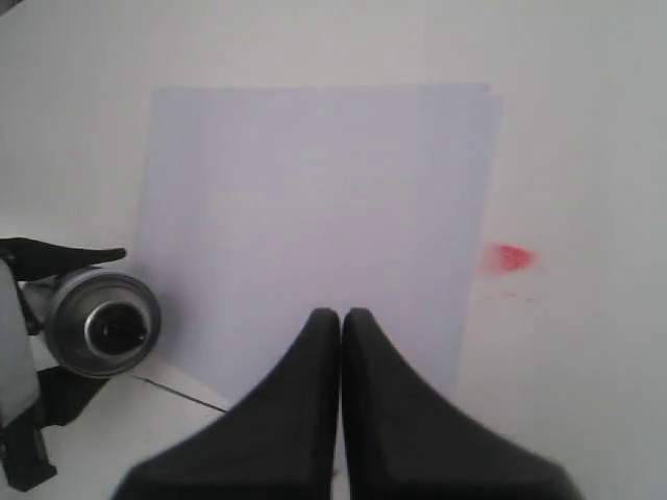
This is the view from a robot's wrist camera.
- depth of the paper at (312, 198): 0.31 meters.
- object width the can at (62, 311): 0.06 meters.
